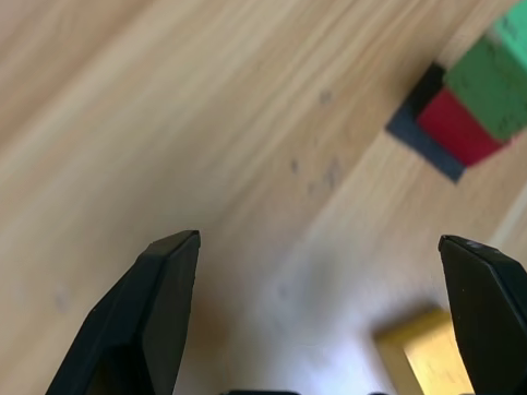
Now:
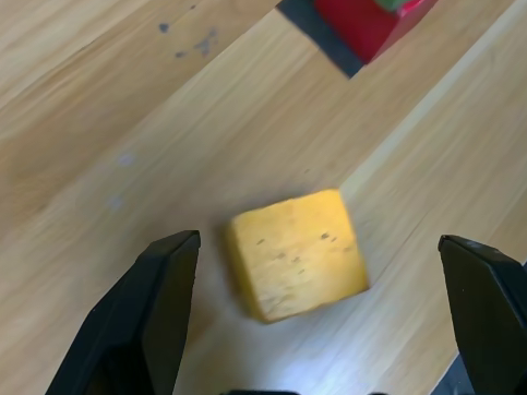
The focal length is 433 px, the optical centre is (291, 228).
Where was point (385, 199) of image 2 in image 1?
hidden
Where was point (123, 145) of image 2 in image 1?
[279, 276]
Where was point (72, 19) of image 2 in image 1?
[218, 170]
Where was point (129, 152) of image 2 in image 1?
[285, 282]
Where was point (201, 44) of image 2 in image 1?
[327, 174]
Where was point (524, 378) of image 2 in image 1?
on the gripper
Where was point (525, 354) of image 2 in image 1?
on the gripper
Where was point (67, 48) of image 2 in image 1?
[218, 197]
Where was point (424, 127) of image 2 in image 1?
out of view
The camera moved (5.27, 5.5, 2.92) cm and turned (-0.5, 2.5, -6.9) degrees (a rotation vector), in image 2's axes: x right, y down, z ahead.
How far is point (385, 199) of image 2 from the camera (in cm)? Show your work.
Match in image 1: hidden, so can't triangulate
Depth by eye ~ 19.6 cm
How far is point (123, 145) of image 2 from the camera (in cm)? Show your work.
Match in image 1: (279, 276)
Lens distortion: small
Corrected for the turn = (279, 276) rotated by (0.5, -2.5, 6.9) degrees = (255, 269)
Shift in x = 255 - 123 = 132 px
Pixels from centre = 255 - 291 = -36 px
Depth = (focal length * move right - pixels from centre * move ahead) / shift = (433 * 5.27 - (-36) * 2.92) / 132 = (2281.91 - (-105.12)) / 132 = 2387.03 / 132 = 18.1 cm
